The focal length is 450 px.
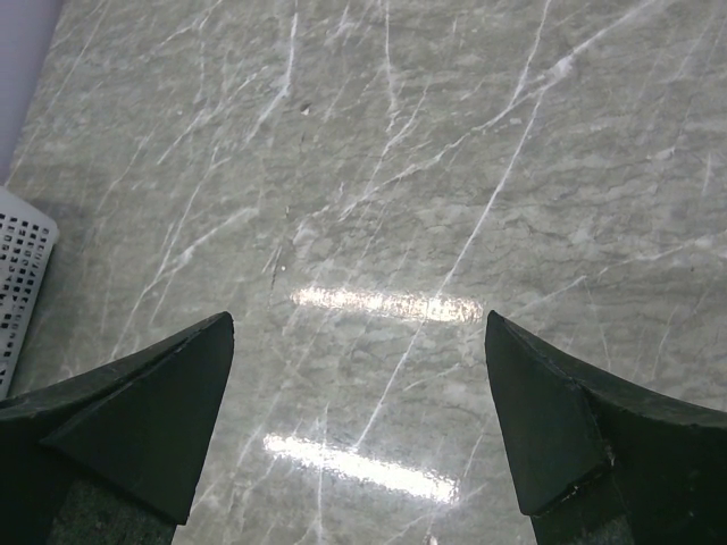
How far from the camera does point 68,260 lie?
53.2cm

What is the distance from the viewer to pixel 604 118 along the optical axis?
322mm

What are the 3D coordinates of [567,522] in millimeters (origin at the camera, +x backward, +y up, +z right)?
(-88, -50, 39)

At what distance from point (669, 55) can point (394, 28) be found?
9.03 inches

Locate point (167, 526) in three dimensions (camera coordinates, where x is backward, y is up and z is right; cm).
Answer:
(-10.3, -6.0, -4.8)

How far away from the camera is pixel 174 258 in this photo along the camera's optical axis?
46.0 cm

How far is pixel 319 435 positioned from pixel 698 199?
315 mm

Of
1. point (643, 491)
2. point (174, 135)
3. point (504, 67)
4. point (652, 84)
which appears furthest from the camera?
point (174, 135)

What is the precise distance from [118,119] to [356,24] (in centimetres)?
33.2

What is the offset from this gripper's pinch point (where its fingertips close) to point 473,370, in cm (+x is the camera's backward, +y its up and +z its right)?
(-16.8, -5.3, 7.7)

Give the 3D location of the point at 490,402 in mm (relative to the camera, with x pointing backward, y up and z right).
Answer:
(-307, -91, 81)

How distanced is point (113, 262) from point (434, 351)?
38.3 cm

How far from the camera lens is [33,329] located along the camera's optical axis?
52.8 centimetres

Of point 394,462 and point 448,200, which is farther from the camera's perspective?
point 448,200

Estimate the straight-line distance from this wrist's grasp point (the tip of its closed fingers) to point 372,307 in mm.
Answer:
211

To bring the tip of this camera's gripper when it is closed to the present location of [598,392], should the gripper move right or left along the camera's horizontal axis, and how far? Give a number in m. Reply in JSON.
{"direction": "right", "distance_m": 0.047}

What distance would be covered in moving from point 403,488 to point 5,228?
48.9 cm

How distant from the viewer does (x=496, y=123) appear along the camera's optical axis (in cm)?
35.5

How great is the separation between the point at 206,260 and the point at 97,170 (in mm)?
238

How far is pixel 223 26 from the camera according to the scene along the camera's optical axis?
1.706 ft

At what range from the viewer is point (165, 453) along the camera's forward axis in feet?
0.33

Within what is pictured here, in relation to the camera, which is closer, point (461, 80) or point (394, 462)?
point (394, 462)

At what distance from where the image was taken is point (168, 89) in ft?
1.75

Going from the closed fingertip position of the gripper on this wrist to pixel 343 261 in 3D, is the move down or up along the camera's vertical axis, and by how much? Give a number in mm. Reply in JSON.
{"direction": "up", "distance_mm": 26}

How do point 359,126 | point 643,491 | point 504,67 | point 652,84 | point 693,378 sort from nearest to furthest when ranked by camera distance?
point 643,491 → point 693,378 → point 652,84 → point 504,67 → point 359,126

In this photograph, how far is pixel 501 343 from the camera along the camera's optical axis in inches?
5.02

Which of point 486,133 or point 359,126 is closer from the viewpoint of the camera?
point 486,133
